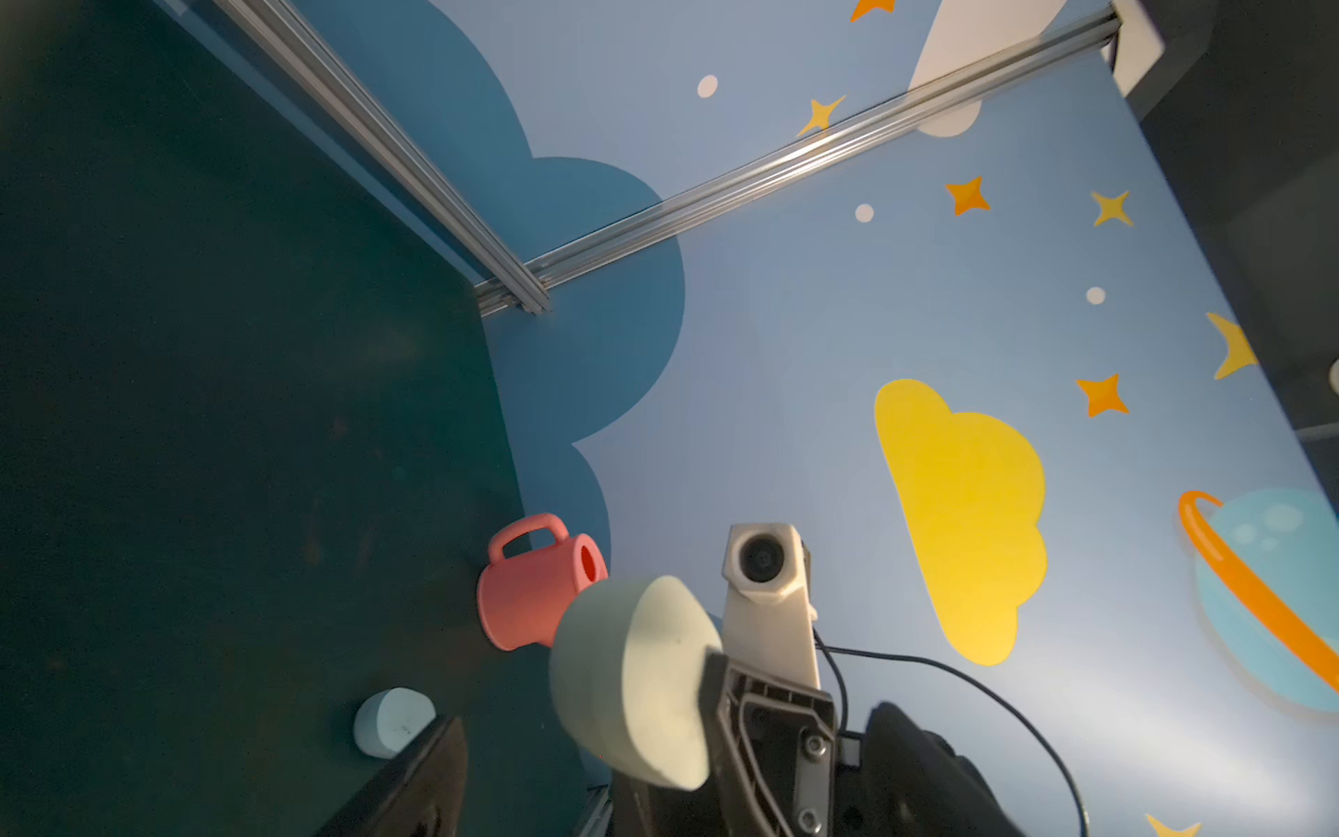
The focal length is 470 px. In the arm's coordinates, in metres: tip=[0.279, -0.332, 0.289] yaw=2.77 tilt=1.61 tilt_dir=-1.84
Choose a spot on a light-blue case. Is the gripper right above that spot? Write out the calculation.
Light-blue case: at (391, 720)
Where the gripper would land: left of the image
Offset right in the image ≈ 0.119 m
Offset up in the image ≈ 0.170 m
Image right, in the arm's axes = (cos(yaw), sin(yaw)) = (cos(2.77), sin(2.77)) = (-0.932, 0.363)
Image up, in the arm's axes = (-sin(yaw), cos(yaw)) = (-0.363, -0.932)
Move = offset right × image right + offset up × image up = 0.119 × (-0.932, 0.363) + 0.170 × (-0.363, -0.932) = (-0.173, -0.115) m
New position = tip + move = (0.279, -0.332) + (-0.173, -0.115) = (0.106, -0.447) m
Length of the move = √((-0.173)² + (-0.115)²) = 0.208 m
Lined up (within 0.02 m)? 0.208 ≥ 0.02, so no
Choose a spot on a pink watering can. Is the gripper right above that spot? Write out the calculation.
Pink watering can: at (532, 579)
Where the gripper would land: left of the image
Offset right in the image ≈ 0.138 m
Offset up in the image ≈ 0.320 m
Image right, in the arm's axes = (cos(yaw), sin(yaw)) = (cos(2.77), sin(2.77)) = (-0.932, 0.363)
Image up, in the arm's axes = (-sin(yaw), cos(yaw)) = (-0.363, -0.932)
Move = offset right × image right + offset up × image up = 0.138 × (-0.932, 0.363) + 0.320 × (-0.363, -0.932) = (-0.245, -0.248) m
New position = tip + move = (0.279, -0.332) + (-0.245, -0.248) = (0.034, -0.580) m
Length of the move = √((-0.245)² + (-0.248)²) = 0.349 m
Lined up (within 0.02 m)? 0.349 ≥ 0.02, so no
